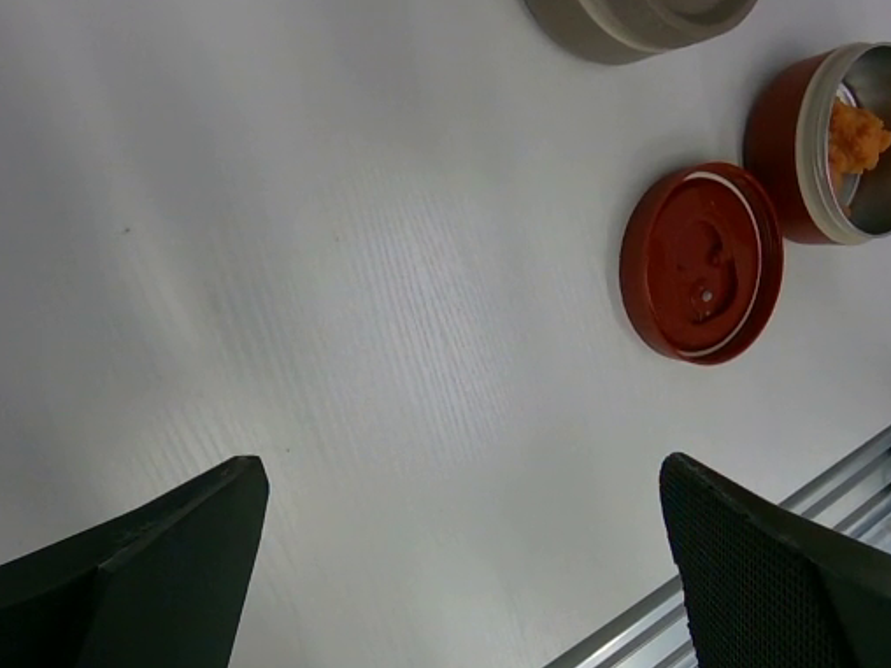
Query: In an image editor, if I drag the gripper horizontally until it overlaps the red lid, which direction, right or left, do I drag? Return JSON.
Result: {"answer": "right"}
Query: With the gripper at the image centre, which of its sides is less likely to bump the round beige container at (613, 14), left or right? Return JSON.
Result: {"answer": "left"}
